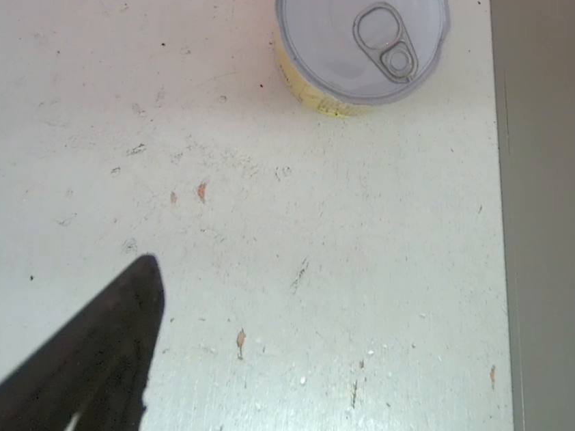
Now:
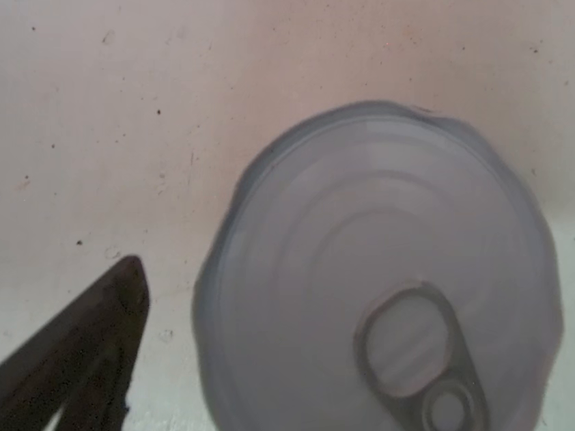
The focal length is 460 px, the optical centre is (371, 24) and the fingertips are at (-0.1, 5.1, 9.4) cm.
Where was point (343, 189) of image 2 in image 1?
out of view
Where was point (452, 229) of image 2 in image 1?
out of view
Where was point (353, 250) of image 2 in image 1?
out of view
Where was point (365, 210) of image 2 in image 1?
out of view
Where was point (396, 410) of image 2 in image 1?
[374, 58]
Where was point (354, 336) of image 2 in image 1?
[353, 24]
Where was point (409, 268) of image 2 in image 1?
out of view
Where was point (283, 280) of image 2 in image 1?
out of view
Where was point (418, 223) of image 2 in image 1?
out of view
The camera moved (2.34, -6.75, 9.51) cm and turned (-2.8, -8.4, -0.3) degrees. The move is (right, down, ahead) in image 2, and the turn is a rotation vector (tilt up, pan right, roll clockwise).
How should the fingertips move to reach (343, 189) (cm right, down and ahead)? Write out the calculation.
Same point in image 1: out of view, so can't triangulate
Depth ≈ 9.6 cm
Right of the camera ≈ -0.6 cm
Down from the camera ≈ 3.2 cm
From the fingertips = (right, down, depth) − fingertips = (-0.6, 3.2, 9.6) − (-0.1, 5.1, 9.4) = (-0.5, -1.9, 0.2) cm
Between the fingers? maybe
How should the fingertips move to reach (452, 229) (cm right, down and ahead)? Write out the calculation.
Same point in image 1: out of view, so can't triangulate
Depth ≈ 9.7 cm
Right of the camera ≈ 1.7 cm
Down from the camera ≈ 4.0 cm
From the fingertips = (right, down, depth) − fingertips = (1.7, 4.0, 9.7) − (-0.1, 5.1, 9.4) = (1.8, -1.1, 0.3) cm
Between the fingers? maybe
